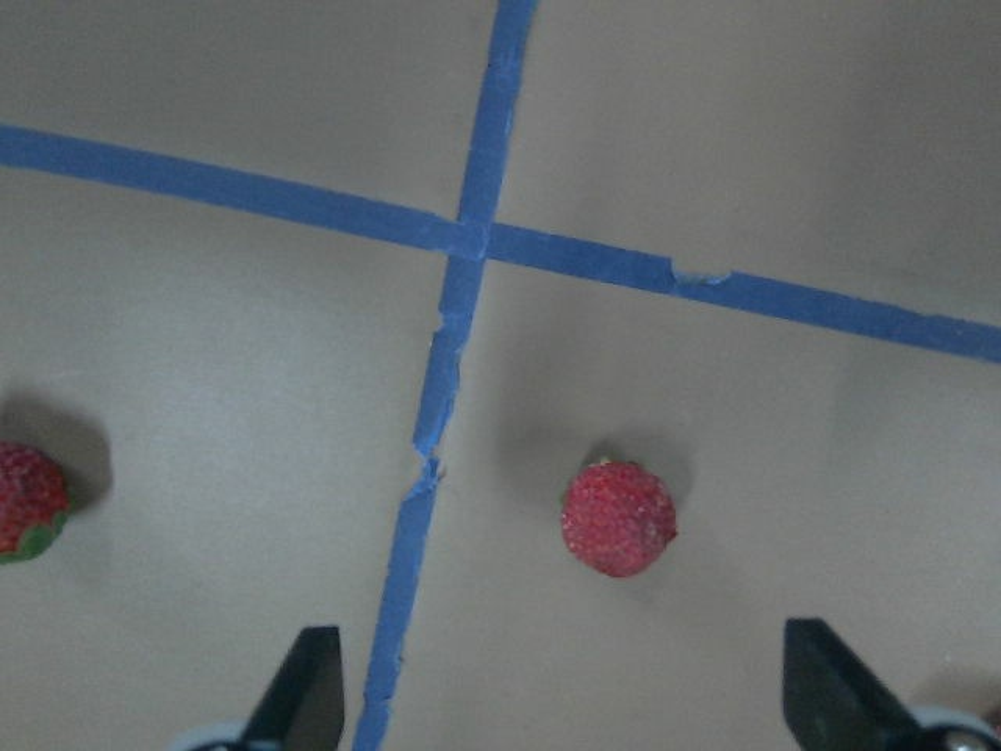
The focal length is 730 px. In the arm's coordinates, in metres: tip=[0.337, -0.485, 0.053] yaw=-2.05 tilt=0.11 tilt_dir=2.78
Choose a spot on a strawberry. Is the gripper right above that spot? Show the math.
Strawberry: pixel (620, 524)
Spot straight below the gripper: (543, 533)
Offset right in the image ≈ 0.018 m
Offset up in the image ≈ 0.016 m
Image right, in the arm's axes = (cos(yaw), sin(yaw)) = (cos(-2.05), sin(-2.05)) = (-0.461, -0.887)
Image up, in the arm's axes = (-sin(yaw), cos(yaw)) = (0.887, -0.461)
Move = offset right × image right + offset up × image up = 0.018 × (-0.461, -0.887) + 0.016 × (0.887, -0.461) = (0.006, -0.023) m
Target = tip + move = (0.337, -0.485) + (0.006, -0.023) = (0.343, -0.508) m
Distance to move = √(0.006² + (-0.023)²) = 0.024 m
Lined up (within 0.02 m)? 0.024 ≥ 0.02, so no
